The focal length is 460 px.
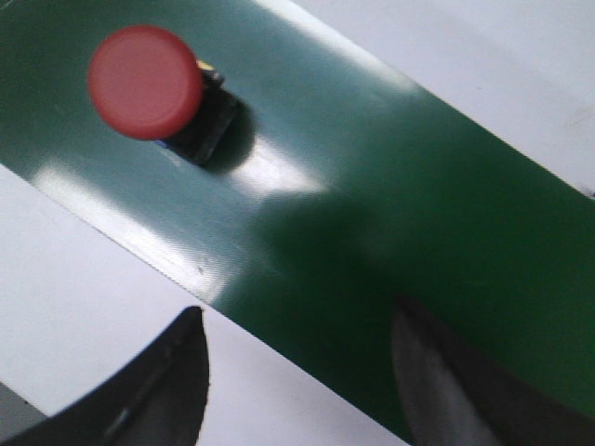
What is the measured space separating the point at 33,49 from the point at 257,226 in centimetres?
14.1

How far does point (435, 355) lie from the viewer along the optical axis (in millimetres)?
86

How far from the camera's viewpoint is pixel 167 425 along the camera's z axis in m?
0.08

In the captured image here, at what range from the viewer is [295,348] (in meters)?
0.22

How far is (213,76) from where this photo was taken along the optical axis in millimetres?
190

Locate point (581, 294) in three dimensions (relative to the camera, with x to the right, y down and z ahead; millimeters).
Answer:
(136, 39, 219)

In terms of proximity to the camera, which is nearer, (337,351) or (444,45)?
(337,351)

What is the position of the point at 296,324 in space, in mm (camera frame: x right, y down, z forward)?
(1, 55, 224)

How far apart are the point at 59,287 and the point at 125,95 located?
0.20 meters

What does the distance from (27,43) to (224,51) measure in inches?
3.86

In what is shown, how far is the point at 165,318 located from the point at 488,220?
0.20 m

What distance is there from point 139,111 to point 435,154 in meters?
0.14

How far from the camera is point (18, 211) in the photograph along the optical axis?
0.30 metres

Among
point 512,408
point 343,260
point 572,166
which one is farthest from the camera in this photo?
point 572,166

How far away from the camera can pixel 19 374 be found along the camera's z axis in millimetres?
302

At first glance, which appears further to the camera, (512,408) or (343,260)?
(343,260)

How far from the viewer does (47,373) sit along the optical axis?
0.990ft

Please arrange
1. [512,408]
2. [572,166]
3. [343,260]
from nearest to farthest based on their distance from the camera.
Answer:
[512,408] < [343,260] < [572,166]

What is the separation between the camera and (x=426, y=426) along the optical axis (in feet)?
0.31

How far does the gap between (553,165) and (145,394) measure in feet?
0.94

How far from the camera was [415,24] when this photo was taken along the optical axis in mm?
289

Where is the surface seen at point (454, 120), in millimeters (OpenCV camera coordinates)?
(76, -44, 219)
